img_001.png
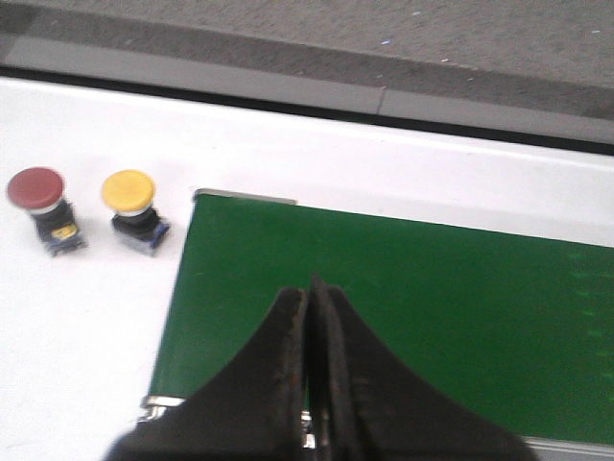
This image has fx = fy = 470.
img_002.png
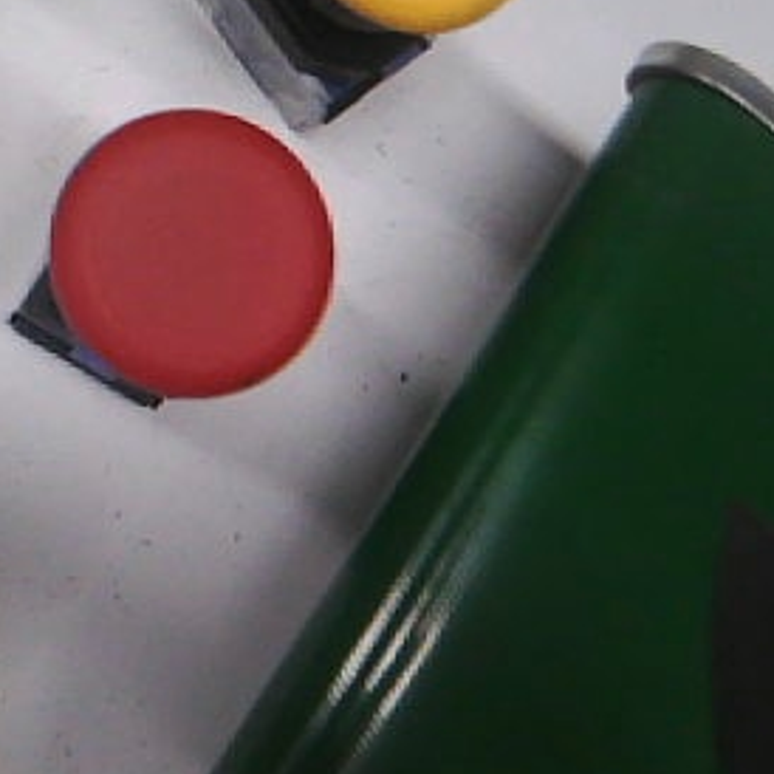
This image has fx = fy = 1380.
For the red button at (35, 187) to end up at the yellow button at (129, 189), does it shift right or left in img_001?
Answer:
Right.
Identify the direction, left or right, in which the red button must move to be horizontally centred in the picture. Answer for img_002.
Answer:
Right.
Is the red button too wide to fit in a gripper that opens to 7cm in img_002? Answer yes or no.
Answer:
No.
